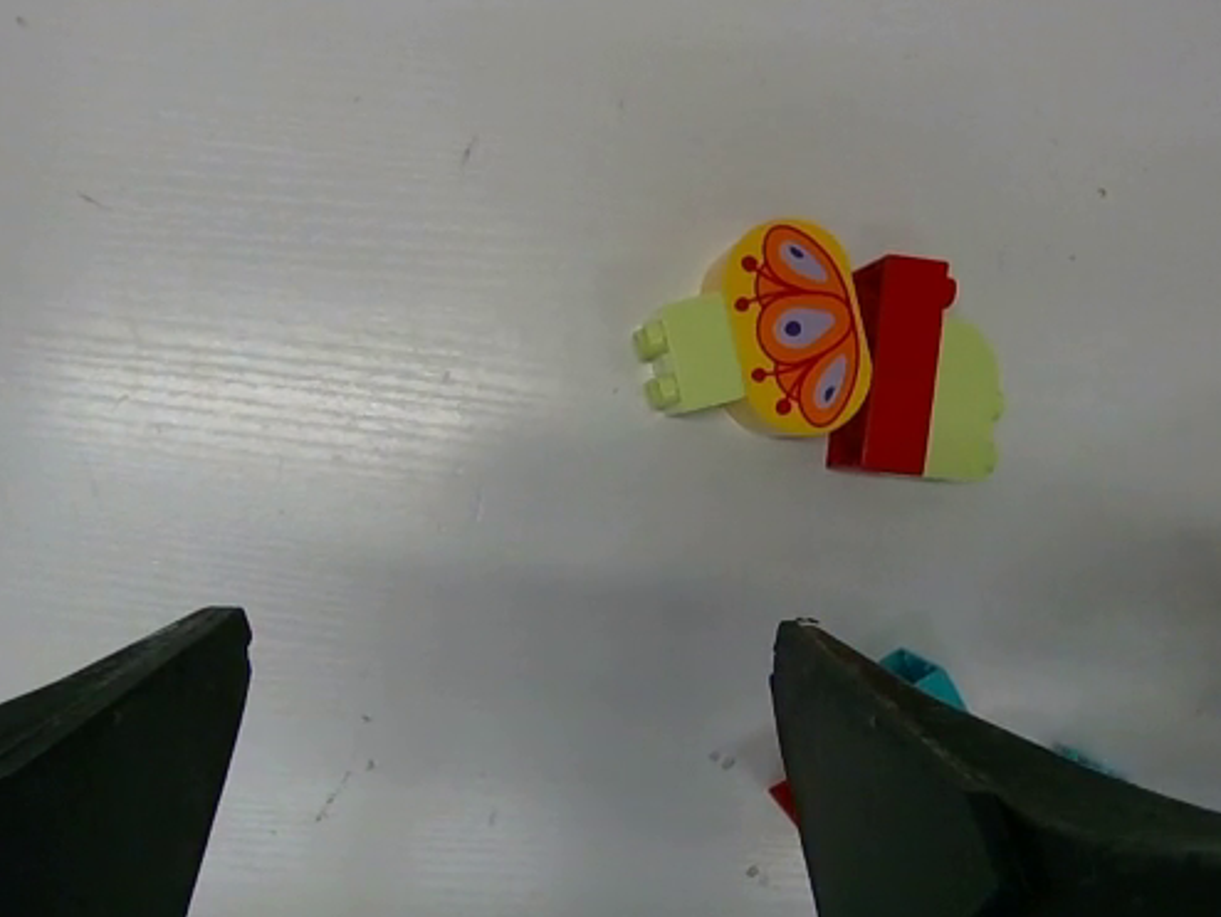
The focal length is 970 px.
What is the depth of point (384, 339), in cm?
30.5
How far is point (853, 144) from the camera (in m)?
0.307
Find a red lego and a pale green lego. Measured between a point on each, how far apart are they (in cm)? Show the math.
Red lego: pixel (903, 292), depth ~ 28.1 cm
Pale green lego: pixel (688, 349), depth ~ 27.9 cm
Offset in the image plane ~ 6.5 cm
Depth offset = 28.1 - 27.9 = 0.2 cm
Distance = sqrt(offset in the image plane**2 + depth offset**2) = sqrt(6.5**2 + 0.2**2) = 6.5 cm
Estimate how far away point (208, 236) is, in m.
0.300
